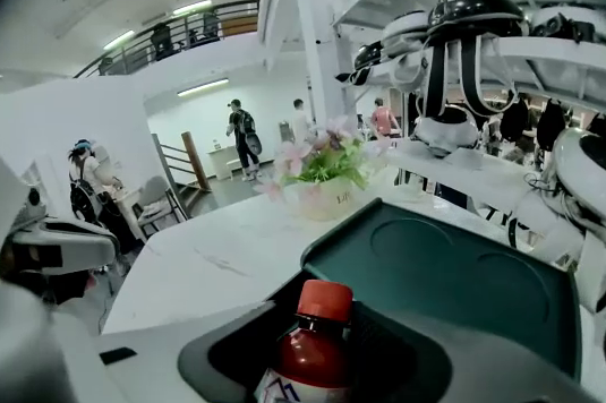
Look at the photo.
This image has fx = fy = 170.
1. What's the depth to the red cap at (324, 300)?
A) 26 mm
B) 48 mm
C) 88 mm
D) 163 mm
C
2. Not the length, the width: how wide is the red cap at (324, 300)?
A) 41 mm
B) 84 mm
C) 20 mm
C
